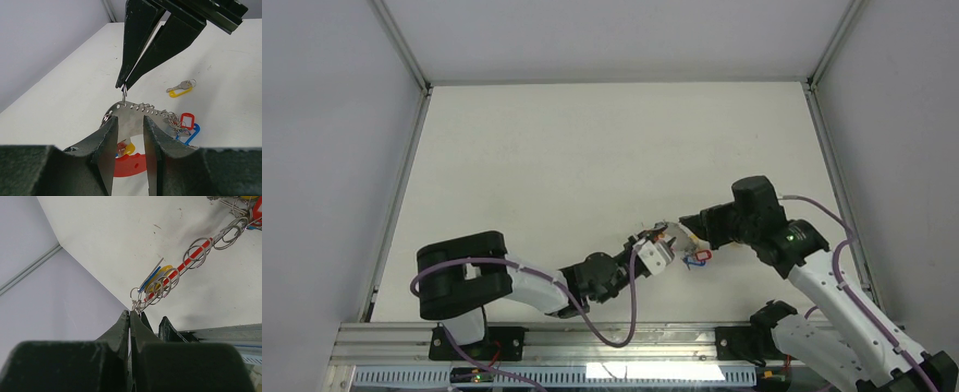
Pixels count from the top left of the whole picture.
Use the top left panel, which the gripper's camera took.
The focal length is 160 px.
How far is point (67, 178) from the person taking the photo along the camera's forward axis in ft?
0.14

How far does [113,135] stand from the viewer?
4.20 inches

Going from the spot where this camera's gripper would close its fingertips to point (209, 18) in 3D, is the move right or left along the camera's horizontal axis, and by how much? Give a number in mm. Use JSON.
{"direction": "right", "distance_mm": 49}

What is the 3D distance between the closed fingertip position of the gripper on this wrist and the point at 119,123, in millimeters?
19

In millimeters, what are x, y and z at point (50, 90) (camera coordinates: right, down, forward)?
(-260, -30, 516)

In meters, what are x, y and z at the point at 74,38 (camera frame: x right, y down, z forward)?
(-0.239, -0.259, 0.671)

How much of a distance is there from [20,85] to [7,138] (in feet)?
0.72

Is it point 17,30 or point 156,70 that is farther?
point 17,30

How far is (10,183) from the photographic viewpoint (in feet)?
0.10

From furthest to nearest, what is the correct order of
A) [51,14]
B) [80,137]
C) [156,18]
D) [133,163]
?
[51,14], [80,137], [133,163], [156,18]

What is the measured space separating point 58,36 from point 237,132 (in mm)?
657

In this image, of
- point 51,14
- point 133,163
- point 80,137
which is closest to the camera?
point 133,163

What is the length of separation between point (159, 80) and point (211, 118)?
145 mm

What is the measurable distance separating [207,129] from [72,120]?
0.966ft

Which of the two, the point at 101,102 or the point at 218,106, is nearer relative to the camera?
the point at 218,106

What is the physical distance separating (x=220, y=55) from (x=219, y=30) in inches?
4.20

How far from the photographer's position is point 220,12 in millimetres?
96

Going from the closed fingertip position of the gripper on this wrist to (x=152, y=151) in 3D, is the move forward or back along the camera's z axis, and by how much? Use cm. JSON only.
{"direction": "back", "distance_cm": 7.0}

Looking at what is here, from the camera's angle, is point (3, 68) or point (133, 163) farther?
point (3, 68)

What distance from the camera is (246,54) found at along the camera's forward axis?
0.34m

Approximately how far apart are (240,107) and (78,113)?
1.117 ft

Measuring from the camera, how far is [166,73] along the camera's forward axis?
381 millimetres

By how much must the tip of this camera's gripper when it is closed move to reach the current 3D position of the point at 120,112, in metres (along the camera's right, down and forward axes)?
(-0.011, -0.005, 0.010)

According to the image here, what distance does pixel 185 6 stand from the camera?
10.0cm

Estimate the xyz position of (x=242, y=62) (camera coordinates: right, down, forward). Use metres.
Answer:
(0.227, -0.076, 0.325)

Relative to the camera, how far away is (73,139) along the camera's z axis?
34.5 cm

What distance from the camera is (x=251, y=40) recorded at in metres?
0.36
